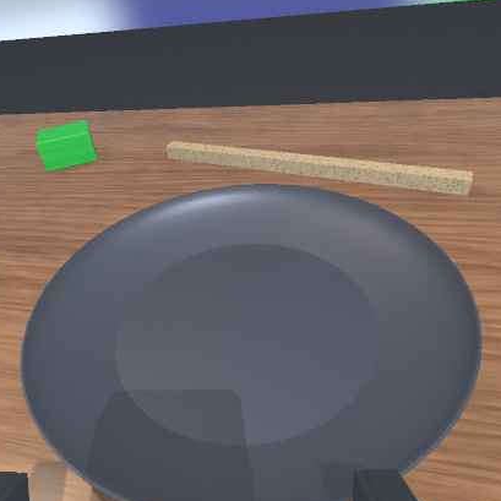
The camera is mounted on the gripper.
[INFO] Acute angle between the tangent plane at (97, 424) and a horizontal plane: 26°
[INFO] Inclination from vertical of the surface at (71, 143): 1°
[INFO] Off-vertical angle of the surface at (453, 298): 45°
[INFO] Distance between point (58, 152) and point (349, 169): 0.255 metres
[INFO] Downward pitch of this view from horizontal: 37°
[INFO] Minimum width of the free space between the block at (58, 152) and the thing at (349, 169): 0.070 metres
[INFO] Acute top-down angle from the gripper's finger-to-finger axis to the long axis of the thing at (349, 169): 27°
